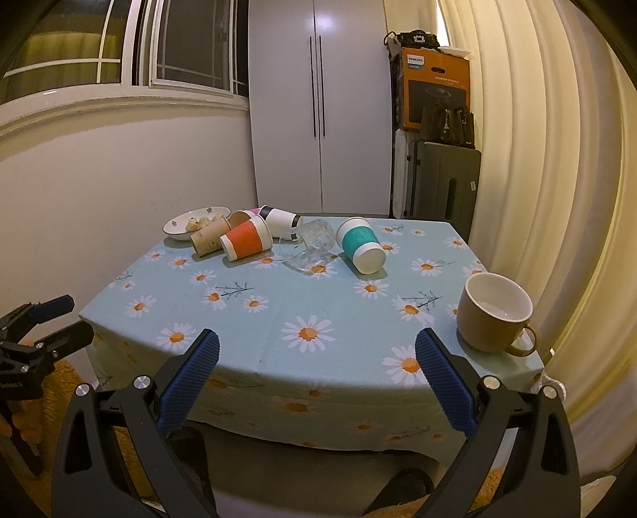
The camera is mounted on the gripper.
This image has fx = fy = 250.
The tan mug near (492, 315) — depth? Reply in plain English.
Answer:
The depth is 20.6cm.
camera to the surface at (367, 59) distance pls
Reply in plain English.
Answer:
The camera is 118.9cm from the surface at (367, 59).
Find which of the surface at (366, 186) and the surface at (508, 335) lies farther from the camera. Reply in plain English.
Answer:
The surface at (366, 186), I'd say.
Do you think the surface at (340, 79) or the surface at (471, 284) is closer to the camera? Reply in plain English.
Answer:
That's the surface at (471, 284).
